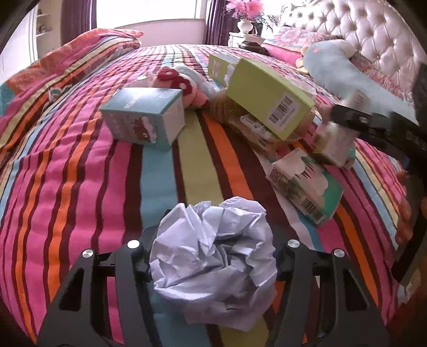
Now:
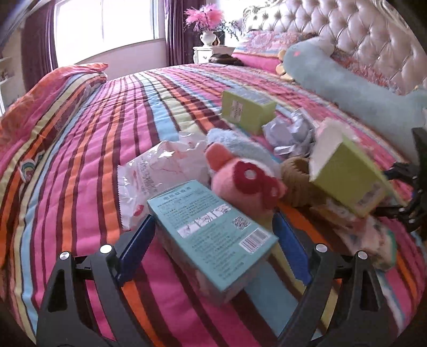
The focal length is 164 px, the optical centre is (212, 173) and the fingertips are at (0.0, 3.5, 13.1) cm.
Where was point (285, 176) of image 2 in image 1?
[216, 99]
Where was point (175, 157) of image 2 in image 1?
[147, 80]
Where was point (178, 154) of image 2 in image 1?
[150, 78]
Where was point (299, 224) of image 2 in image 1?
[214, 130]
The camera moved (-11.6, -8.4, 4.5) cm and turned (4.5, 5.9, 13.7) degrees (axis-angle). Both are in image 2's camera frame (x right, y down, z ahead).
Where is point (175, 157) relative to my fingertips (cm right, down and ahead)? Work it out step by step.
Match in image 1: (147, 80)
Lens distortion: too large to triangulate
Estimated depth ~ 16.2 cm
Right of the camera = (x - centre x) * depth / focal length = (175 - 212) * 16.2 / 164 = -3.7 cm
Down from the camera = (y - centre y) * depth / focal length = (157 - 173) * 16.2 / 164 = -1.6 cm
Offset = (right, down, depth) - fingertips = (-3.7, -1.6, 16.2) - (0.0, 3.5, 13.1) = (-3.7, -5.1, 3.1) cm
Would the fingertips close on that exact spot? no
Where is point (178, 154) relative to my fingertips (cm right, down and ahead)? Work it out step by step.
Match in image 1: (150, 78)
Lens distortion: too large to triangulate
Estimated depth ~ 16.4 cm
Right of the camera = (x - centre x) * depth / focal length = (178 - 212) * 16.4 / 164 = -3.4 cm
Down from the camera = (y - centre y) * depth / focal length = (154 - 173) * 16.4 / 164 = -1.9 cm
Offset = (right, down, depth) - fingertips = (-3.4, -1.9, 16.4) - (0.0, 3.5, 13.1) = (-3.4, -5.4, 3.3) cm
Would the fingertips close on that exact spot? no
